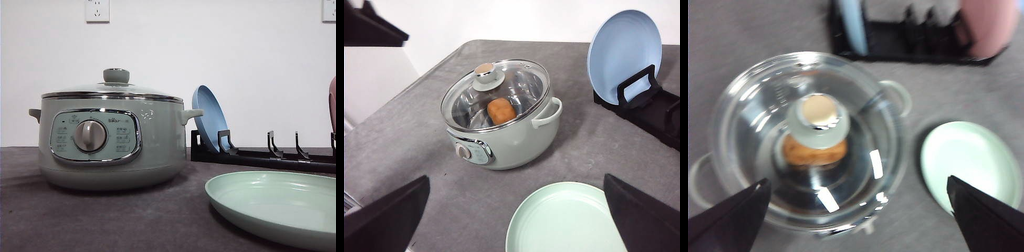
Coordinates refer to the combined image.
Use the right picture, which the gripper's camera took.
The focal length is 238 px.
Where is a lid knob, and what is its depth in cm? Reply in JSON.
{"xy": [817, 121], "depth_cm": 25.4}
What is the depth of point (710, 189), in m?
0.38
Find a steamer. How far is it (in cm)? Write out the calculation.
Position in the image: (745, 130)
Opposite edges: (712, 117), (906, 166)
Span in pixels = √((906 - 712)² + (166 - 117)²) = 200 px
Real span ≈ 24.8 cm
Distance = focal length · real span / span in pixels = 238 · 24.8 / 200 = 29.5 cm
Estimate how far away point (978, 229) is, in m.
0.09
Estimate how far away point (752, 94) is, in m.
0.32
